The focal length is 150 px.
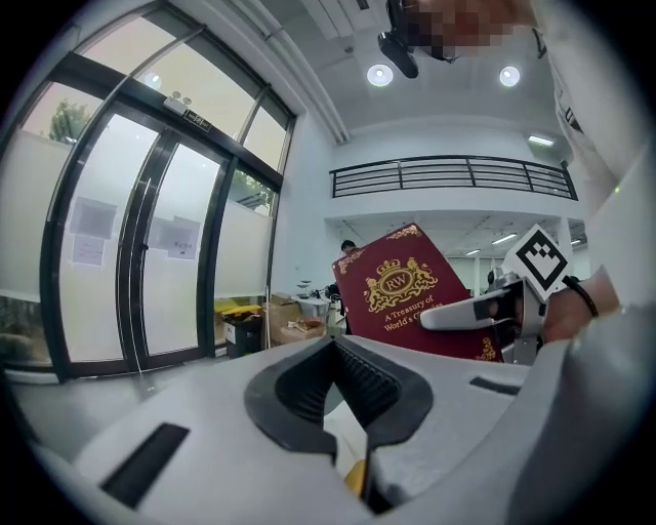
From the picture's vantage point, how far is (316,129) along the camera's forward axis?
295.7 centimetres

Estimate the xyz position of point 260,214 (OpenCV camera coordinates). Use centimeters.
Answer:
(-105.0, -70.4, 222.8)

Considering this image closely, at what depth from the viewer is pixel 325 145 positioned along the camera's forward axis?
3.354 meters

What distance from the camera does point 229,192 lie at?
68.28 inches

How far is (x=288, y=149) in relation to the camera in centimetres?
259.5

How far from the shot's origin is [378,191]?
3053 mm

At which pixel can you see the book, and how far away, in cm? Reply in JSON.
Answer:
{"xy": [394, 292], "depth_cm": 19.3}

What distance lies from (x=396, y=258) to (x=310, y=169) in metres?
3.224

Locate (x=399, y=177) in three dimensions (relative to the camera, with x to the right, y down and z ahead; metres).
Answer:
(1.522, -1.790, 2.960)

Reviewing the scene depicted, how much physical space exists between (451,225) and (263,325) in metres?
4.666

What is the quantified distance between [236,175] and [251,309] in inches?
71.67

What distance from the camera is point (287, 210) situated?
7.810 ft

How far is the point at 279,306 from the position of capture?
6.012 feet

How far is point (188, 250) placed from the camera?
50.94 inches

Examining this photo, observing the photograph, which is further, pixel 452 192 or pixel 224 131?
pixel 452 192

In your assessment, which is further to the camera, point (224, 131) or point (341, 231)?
point (341, 231)

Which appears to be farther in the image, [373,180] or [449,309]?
[373,180]

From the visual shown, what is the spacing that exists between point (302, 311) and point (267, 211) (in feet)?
5.448
